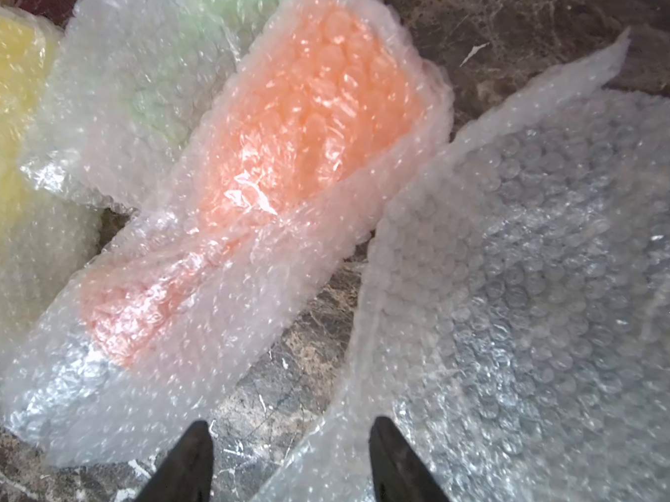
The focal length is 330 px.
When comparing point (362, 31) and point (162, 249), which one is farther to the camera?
point (162, 249)

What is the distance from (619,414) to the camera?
0.186 meters

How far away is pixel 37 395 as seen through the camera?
134 mm

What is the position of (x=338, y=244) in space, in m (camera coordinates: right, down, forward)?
(0.001, -0.003, 0.150)

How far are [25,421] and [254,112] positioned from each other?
16.2 cm

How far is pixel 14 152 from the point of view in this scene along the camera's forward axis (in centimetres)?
16.4

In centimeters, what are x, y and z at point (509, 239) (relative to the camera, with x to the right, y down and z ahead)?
(9.1, -0.6, 19.4)

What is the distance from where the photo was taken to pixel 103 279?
0.143 metres

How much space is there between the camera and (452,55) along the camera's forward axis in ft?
0.666

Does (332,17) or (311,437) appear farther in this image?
(311,437)

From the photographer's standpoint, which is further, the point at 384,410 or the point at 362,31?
the point at 384,410

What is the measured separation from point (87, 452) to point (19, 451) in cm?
16.4

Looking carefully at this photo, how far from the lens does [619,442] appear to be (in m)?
0.185

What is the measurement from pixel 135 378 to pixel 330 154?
0.408ft

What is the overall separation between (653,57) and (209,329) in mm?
253

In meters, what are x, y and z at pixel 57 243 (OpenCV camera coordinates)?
(-0.178, -0.004, 0.192)

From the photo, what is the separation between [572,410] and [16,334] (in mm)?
300

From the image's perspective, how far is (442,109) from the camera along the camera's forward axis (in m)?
0.133

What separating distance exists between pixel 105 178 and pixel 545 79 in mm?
237

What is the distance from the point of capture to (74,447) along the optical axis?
13.9cm

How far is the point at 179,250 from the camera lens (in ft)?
0.452

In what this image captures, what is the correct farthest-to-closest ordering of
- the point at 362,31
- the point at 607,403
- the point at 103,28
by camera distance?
1. the point at 607,403
2. the point at 103,28
3. the point at 362,31

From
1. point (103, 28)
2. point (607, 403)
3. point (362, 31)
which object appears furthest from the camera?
point (607, 403)
